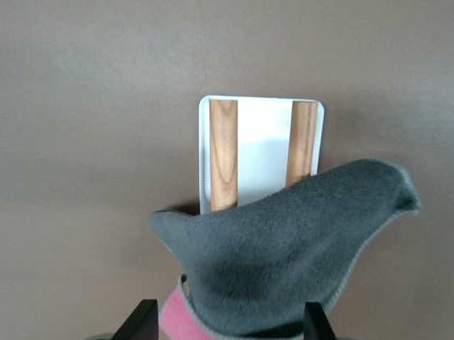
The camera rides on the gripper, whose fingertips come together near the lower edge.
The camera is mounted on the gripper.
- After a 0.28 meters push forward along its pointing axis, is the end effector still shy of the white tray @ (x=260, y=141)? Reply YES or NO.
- NO.
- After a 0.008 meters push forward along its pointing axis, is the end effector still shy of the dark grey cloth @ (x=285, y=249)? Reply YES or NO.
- YES.
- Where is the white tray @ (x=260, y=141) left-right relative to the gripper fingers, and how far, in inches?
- 0.7 inches right.
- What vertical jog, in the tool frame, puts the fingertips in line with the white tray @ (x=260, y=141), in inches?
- 4.1 inches up.
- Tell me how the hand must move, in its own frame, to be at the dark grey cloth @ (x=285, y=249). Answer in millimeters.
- 29 millimeters right, 35 millimeters up, 19 millimeters forward.
